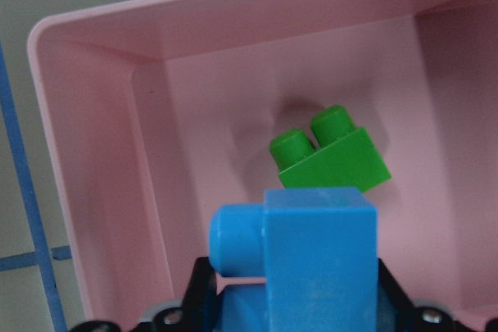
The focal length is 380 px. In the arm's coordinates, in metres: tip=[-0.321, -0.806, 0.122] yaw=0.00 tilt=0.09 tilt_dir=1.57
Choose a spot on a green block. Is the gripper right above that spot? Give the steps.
Green block: at (346, 160)
Where the gripper would land: (293, 273)
Error right in the image ~ 0.040 m
Error up in the image ~ 0.040 m
Image right, in the arm's axes = (cos(yaw), sin(yaw)) = (cos(0.00), sin(0.00)) = (1.000, 0.000)
Image up, in the arm's axes = (-sin(yaw), cos(yaw)) = (0.000, 1.000)
Move = error right * image right + error up * image up = 0.040 * (1.000, 0.000) + 0.040 * (0.000, 1.000) = (0.040, 0.040) m
Target = tip + move = (-0.321, -0.806) + (0.040, 0.040) = (-0.281, -0.766) m
Length of the move = sqrt(0.040**2 + 0.040**2) = 0.057 m
Lined up (within 0.02 m)? 0.057 >= 0.02, so no
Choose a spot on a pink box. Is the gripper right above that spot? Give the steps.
Pink box: at (168, 90)
Where the gripper would land: (293, 273)
Error right in the image ~ -0.081 m
Error up in the image ~ 0.091 m
Image right, in the arm's axes = (cos(yaw), sin(yaw)) = (cos(0.00), sin(0.00)) = (1.000, 0.000)
Image up, in the arm's axes = (-sin(yaw), cos(yaw)) = (0.000, 1.000)
Move = error right * image right + error up * image up = -0.081 * (1.000, 0.000) + 0.091 * (0.000, 1.000) = (-0.081, 0.091) m
Target = tip + move = (-0.321, -0.806) + (-0.081, 0.091) = (-0.402, -0.715) m
Length of the move = sqrt((-0.081)**2 + 0.091**2) = 0.122 m
Lined up (within 0.02 m)? 0.122 >= 0.02, so no
